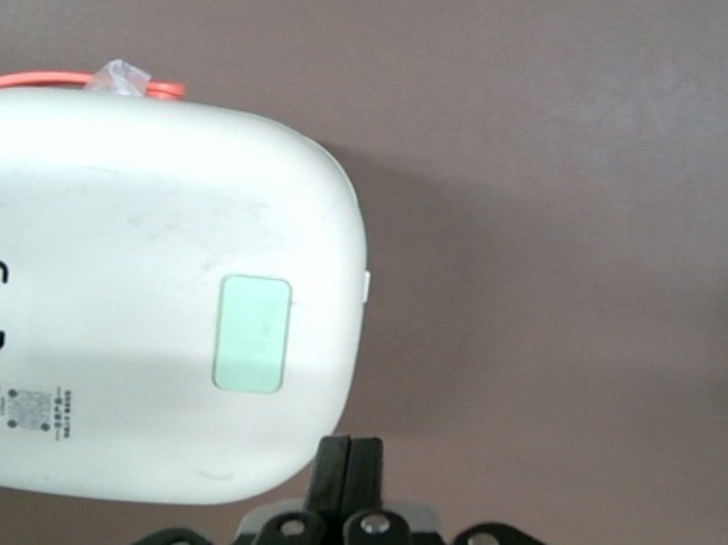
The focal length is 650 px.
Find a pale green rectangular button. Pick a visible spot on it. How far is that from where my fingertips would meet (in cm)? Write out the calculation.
Where the fingertips would meet: pixel (358, 455), depth ≈ 15.5 cm
Pale green rectangular button: pixel (252, 333), depth ≈ 24.2 cm
Ahead = object depth - fingertip depth = 24.2 - 15.5 = 8.7 cm
Right of the fingertips ≈ -4.5 cm
Down from the fingertips ≈ -1.6 cm
Distance = sqrt(ahead^2 + right^2 + down^2) = sqrt(8.7^2 + (-4.5)^2 + (-1.6)^2) = 9.9 cm
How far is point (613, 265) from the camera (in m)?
0.43
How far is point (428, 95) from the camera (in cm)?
41.5
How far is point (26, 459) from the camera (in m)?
0.24
